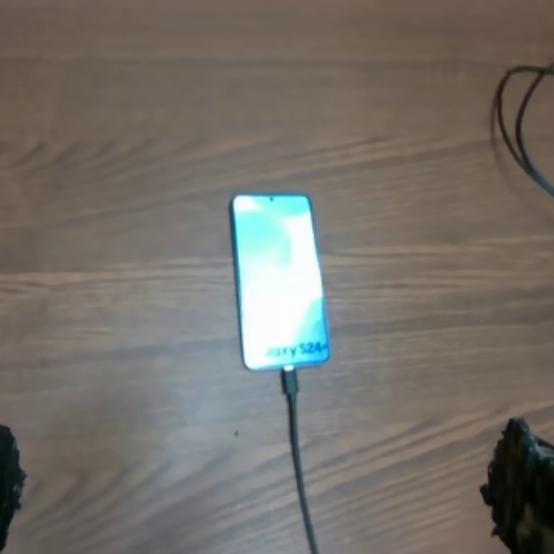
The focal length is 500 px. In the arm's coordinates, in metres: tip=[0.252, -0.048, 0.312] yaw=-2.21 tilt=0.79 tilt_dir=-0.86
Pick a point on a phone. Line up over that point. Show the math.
Phone: pixel (274, 245)
Spot straight below the gripper: (176, 440)
Gap right in the picture ~ 0.076 m
Gap up in the picture ~ 0.167 m
Picture right, in the arm's axes = (cos(yaw), sin(yaw)) = (cos(-2.21), sin(-2.21)) = (-0.597, -0.803)
Picture up, in the arm's axes = (-sin(yaw), cos(yaw)) = (0.803, -0.597)
Move = gap right * picture right + gap up * picture up = 0.076 * (-0.597, -0.803) + 0.167 * (0.803, -0.597) = (0.089, -0.161) m
Target = tip + move = (0.252, -0.048) + (0.089, -0.161) = (0.341, -0.209) m
Distance to move = sqrt(0.089**2 + (-0.161)**2) = 0.184 m
Lined up before the move (within 0.02 m)? 0.184 >= 0.02, so no
